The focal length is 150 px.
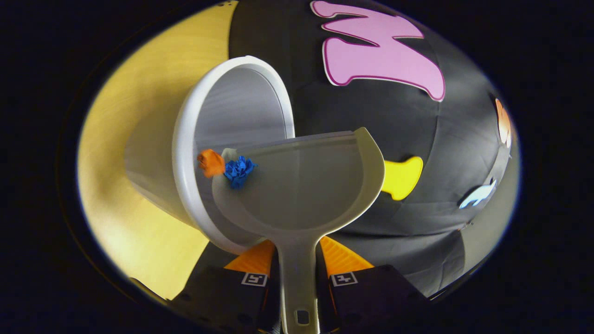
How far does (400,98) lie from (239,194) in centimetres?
36.1

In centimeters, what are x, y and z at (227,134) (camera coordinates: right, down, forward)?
(-11.3, -6.5, 21.3)

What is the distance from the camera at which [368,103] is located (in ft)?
0.86

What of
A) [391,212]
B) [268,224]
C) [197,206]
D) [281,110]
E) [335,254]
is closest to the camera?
[197,206]

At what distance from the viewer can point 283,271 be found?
0.08 meters

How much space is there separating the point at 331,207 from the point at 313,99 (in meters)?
0.28

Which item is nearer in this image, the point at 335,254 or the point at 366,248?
the point at 335,254

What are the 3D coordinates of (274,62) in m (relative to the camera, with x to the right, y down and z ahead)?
(-0.055, -0.292, 0.261)

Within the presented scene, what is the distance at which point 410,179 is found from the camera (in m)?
0.32

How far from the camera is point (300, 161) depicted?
0.17m

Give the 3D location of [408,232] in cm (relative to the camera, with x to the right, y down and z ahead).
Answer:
(46.9, 29.7, 44.6)

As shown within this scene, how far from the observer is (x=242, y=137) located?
222mm

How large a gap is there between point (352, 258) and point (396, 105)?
326mm

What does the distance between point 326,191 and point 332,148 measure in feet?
0.20

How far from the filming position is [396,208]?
0.39 metres

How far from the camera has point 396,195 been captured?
36.0cm

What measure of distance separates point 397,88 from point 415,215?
1.533 feet

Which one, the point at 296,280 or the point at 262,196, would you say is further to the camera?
the point at 262,196

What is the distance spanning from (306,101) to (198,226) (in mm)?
337

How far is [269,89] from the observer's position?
174mm

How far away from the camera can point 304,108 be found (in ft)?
1.06

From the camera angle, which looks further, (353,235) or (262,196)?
(353,235)

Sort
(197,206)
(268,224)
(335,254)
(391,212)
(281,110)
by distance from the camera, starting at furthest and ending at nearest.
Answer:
(391,212) > (281,110) > (268,224) > (335,254) > (197,206)
